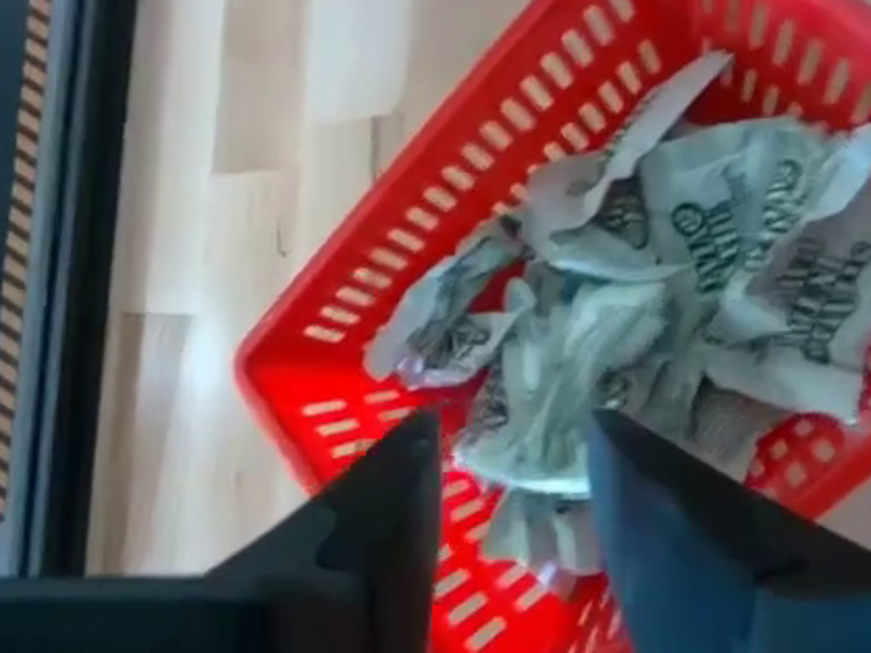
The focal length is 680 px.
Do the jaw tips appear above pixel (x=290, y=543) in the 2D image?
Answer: Yes.
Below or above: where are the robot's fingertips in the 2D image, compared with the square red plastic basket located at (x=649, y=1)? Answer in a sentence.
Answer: In the 2D image, the robot's fingertips are below the square red plastic basket located at (x=649, y=1).
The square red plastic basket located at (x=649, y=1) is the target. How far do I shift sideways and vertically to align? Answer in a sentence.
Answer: Shift it 3.6 centimeters to the right and 7.2 centimeters up.
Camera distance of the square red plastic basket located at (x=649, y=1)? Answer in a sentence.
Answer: The camera is 15.9 centimeters from the square red plastic basket located at (x=649, y=1).
